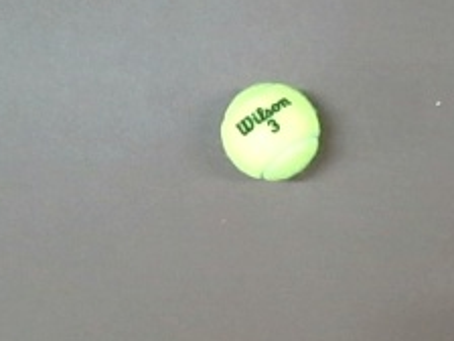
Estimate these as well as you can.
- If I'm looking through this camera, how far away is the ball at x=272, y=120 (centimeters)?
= 53
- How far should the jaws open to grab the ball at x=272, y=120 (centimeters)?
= 7
